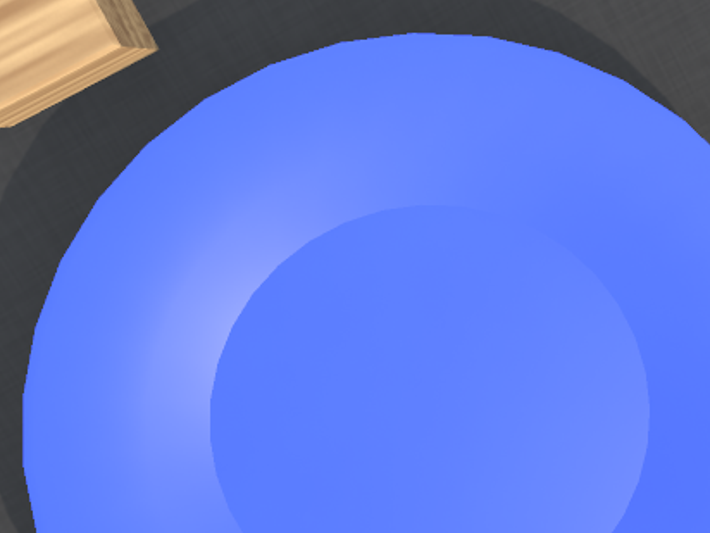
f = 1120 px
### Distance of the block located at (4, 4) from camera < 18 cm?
no

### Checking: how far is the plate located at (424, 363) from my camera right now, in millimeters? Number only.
337

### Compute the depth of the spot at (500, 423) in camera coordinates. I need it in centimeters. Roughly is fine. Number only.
34

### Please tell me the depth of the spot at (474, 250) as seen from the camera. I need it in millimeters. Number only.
331

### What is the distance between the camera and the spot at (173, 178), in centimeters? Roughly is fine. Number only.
32

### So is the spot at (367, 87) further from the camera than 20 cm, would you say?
yes

